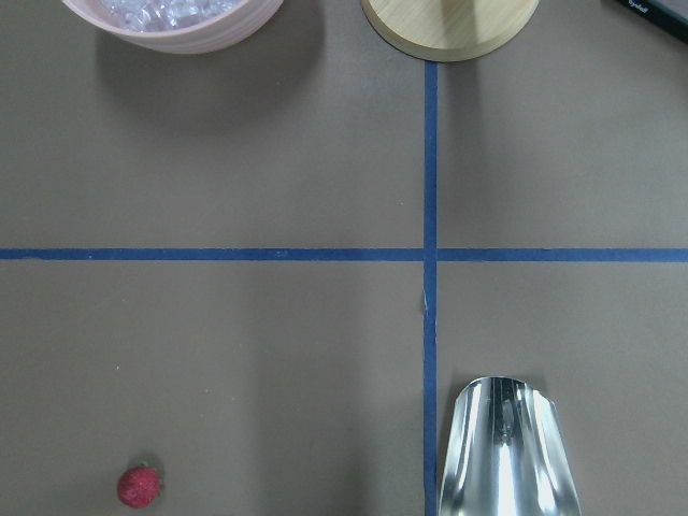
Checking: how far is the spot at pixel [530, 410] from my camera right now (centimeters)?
approximately 36.6 cm
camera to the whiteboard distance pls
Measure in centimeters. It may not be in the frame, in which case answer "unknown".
unknown
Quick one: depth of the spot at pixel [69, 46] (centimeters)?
approximately 44.1 cm
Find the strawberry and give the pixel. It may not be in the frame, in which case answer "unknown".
[139, 486]
